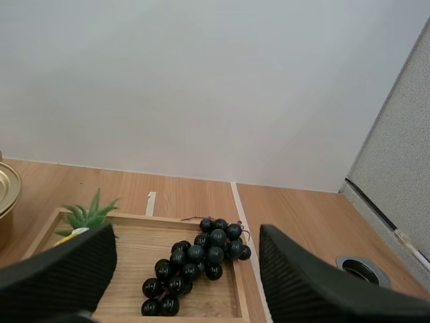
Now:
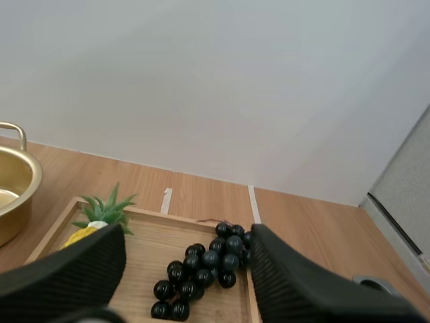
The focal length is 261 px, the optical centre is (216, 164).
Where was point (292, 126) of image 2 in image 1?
[267, 121]
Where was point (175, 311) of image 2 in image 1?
[165, 306]
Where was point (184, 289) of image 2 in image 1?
[172, 284]
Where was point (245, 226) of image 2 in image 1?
[228, 220]
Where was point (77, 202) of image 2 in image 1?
[60, 213]
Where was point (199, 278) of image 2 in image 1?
[186, 272]
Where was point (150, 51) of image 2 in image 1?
[120, 58]
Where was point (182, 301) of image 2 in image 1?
[171, 296]
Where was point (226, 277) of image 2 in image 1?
[212, 269]
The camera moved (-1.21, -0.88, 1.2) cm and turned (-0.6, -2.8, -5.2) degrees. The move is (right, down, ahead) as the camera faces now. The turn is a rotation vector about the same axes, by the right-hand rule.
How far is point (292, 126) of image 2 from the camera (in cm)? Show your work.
Same point in image 1: (267, 121)
Lens distortion: small
Without the rotation = (267, 121) rotated by (0.6, 2.8, 5.2) degrees = (284, 123)
Shift in x = 284 - 292 = -8 px, too small to triangulate
Depth by eye ≈ 48.4 cm
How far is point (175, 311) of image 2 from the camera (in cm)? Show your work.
Same point in image 1: (165, 306)
Lens distortion: small
Without the rotation = (165, 306) rotated by (0.6, 2.8, 5.2) degrees = (166, 297)
Shift in y = 297 - 311 = -14 px
Pixels from centre = 297 - 164 = 133 px
Depth = (focal length × move down - pixels from centre × move ahead) / shift = (261 × (-0.88) - 133 × 1.2) / (-14) = (-229.68 - 159.6) / (-14) = -389.28 / (-14) = 27.8 cm
